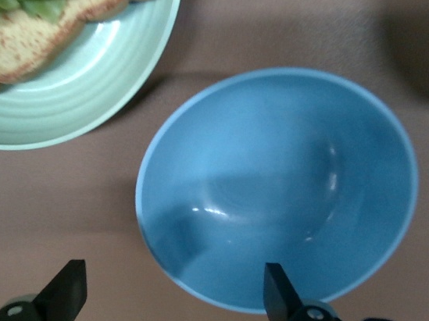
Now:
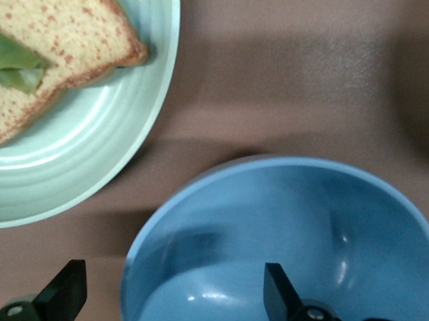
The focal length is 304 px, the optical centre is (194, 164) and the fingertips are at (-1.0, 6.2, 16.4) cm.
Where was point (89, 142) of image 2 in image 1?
[105, 74]
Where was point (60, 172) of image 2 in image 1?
[78, 103]
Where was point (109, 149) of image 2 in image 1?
[123, 79]
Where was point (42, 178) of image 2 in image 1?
[62, 108]
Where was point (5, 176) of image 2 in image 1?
[32, 107]
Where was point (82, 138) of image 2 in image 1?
[98, 71]
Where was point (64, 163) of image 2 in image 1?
[81, 94]
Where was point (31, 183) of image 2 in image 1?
[53, 113]
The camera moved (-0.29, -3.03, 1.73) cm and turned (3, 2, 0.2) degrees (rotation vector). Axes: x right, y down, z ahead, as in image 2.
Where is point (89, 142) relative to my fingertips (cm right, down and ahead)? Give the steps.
Match in image 1: (105, 74)
Lens distortion: small
Corrected for the turn = (105, 74) rotated by (-3, -2, -0.2) degrees = (94, 91)
Disparity in y = 91 - 142 = -51 px
Pixels from centre = 91 - 164 = -73 px
Depth = (focal length · move down - pixels from centre · move ahead) / disparity = (304 · (-3.03) - (-73) · 1.73) / (-51) = (-921.12 - (-126.29)) / (-51) = -794.83 / (-51) = 15.6 cm
Right of the camera = (x - centre x) · depth / focal length = (89 - 194) · 15.6 / 304 = -5.4 cm
Down from the camera = (y - centre y) · depth / focal length = (142 - 164) · 15.6 / 304 = -1.1 cm
From the fingertips = (right, down, depth) - fingertips = (-5.4, -1.1, 15.6) - (-1.0, 6.2, 16.4) = (-4.4, -7.3, -0.8) cm
Between the fingers? no
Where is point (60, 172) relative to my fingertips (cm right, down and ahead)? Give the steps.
Match in image 1: (78, 103)
Lens distortion: small
Corrected for the turn = (78, 103) rotated by (-3, -2, -0.2) degrees = (67, 119)
Disparity in y = 119 - 172 = -53 px
Pixels from centre = 119 - 164 = -45 px
Depth = (focal length · move down - pixels from centre · move ahead) / disparity = (304 · (-3.03) - (-45) · 1.73) / (-53) = (-921.12 - (-77.85)) / (-53) = -843.27 / (-53) = 15.9 cm
Right of the camera = (x - centre x) · depth / focal length = (60 - 194) · 15.9 / 304 = -7.0 cm
Down from the camera = (y - centre y) · depth / focal length = (172 - 164) · 15.9 / 304 = 0.4 cm
From the fingertips = (right, down, depth) - fingertips = (-7.0, 0.4, 15.9) - (-1.0, 6.2, 16.4) = (-6.0, -5.8, -0.5) cm
Between the fingers? no
